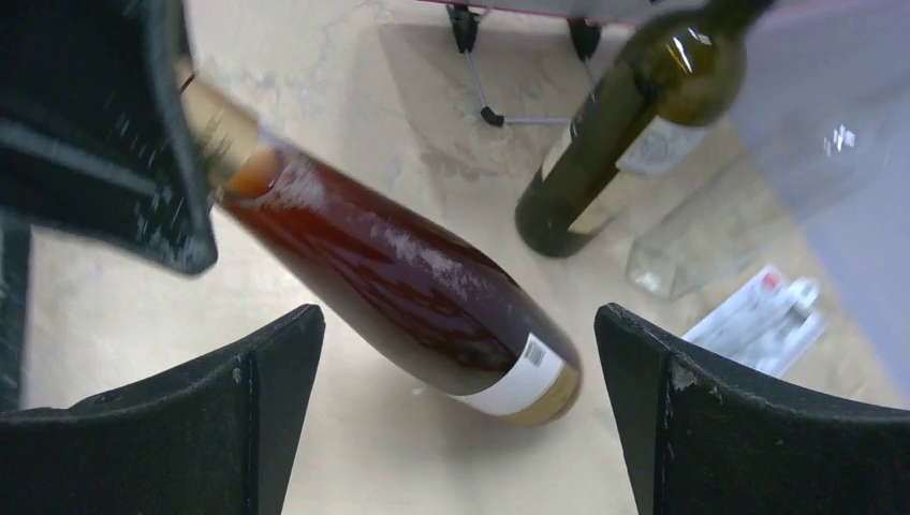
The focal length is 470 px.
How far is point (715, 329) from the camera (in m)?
0.43
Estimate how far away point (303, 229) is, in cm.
15.6
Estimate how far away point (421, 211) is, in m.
0.40
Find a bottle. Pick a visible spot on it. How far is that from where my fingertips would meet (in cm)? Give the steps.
Where the fingertips would meet: pixel (458, 312), depth ≈ 15.0 cm
Bottle: pixel (664, 91), depth ≈ 25.8 cm
Ahead = object depth - fingertip depth = 25.8 - 15.0 = 10.8 cm
Right of the fingertips ≈ 11.4 cm
Down from the fingertips ≈ -11.2 cm
Straight-line distance = √(ahead² + right² + down²) = √(10.8² + 11.4² + (-11.2)²) = 19.3 cm
